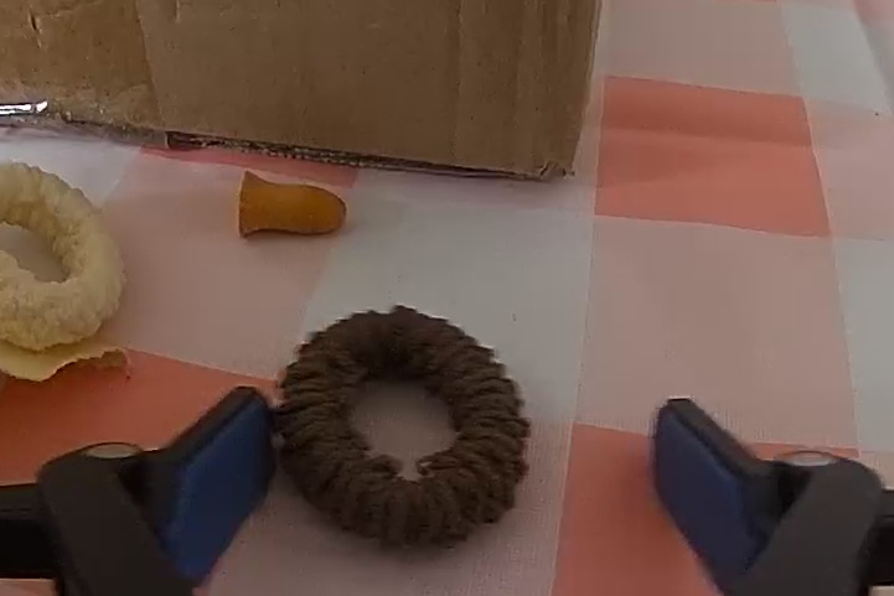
Turn the image a quarter turn anticlockwise: which of the brown scrunchie seen at (465,486) or the orange earplug seen at (272,206) is then nearer the left-hand edge?
[A] the orange earplug
[B] the brown scrunchie
A
In OpenGL-style texture coordinates with v = 0 at the bottom of the image, which has the greater v, the brown scrunchie seen at (465,486) or the orange earplug seen at (272,206)?
[A] the orange earplug
[B] the brown scrunchie
A
